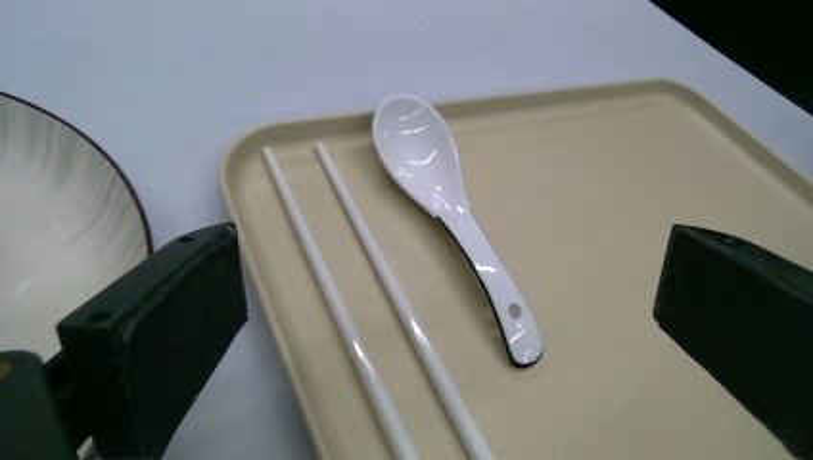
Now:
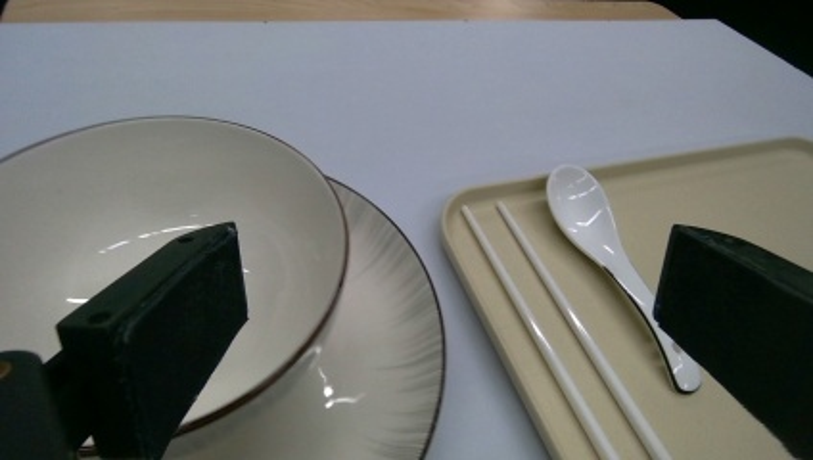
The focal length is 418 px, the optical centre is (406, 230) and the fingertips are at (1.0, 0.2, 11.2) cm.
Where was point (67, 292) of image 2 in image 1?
out of view
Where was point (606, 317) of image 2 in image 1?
[437, 279]
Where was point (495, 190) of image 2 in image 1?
[309, 128]
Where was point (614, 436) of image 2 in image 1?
[425, 433]
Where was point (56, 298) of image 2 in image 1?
out of view
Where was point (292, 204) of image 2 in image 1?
out of view
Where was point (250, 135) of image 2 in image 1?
out of view
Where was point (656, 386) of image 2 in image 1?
[489, 361]
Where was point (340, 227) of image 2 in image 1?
out of view
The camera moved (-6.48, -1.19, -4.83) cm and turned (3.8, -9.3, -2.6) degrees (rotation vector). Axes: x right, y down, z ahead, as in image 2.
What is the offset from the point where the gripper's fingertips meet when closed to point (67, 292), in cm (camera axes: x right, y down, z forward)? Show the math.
In image 1: out of view, so can't triangulate
Depth by eye ≈ 16.8 cm
Right of the camera ≈ -13.8 cm
Down from the camera ≈ 2.5 cm
Offset = (right, down, depth) − fingertips = (-13.8, 2.5, 16.8) − (1.0, 0.2, 11.2) = (-14.8, 2.3, 5.6) cm
Between the fingers? no
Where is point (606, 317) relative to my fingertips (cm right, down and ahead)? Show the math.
In image 1: (437, 279)
Lens distortion: small
Corrected for the turn = (437, 279) rotated by (-3.8, 9.3, 2.6) degrees = (504, 312)
Shift in x = 504 − 606 = -102 px
Pixels from centre = 504 − 406 = 98 px
Depth = (focal length × move right − pixels from centre × move ahead) / shift = (418 × (-6.48) − 98 × (-4.83)) / (-102) = (-2708.64 − (-473.34)) / (-102) = -2235.3 / (-102) = 21.9 cm
Right of the camera = (x − centre x) × depth / focal length = (606 − 406) × 21.9 / 418 = 10.5 cm
Down from the camera = (y − centre y) × depth / focal length = (317 − 230) × 21.9 / 418 = 4.6 cm
Offset = (right, down, depth) − fingertips = (10.5, 4.6, 21.9) − (1.0, 0.2, 11.2) = (9.5, 4.4, 10.7) cm
Between the fingers? no
